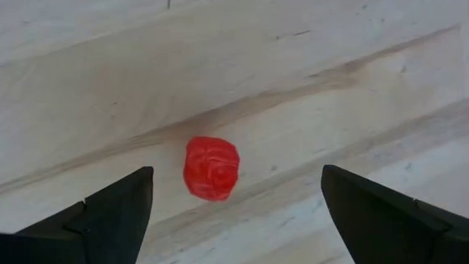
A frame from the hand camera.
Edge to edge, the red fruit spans 2.4 cm.
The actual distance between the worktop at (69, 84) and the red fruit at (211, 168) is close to 7.3 cm.
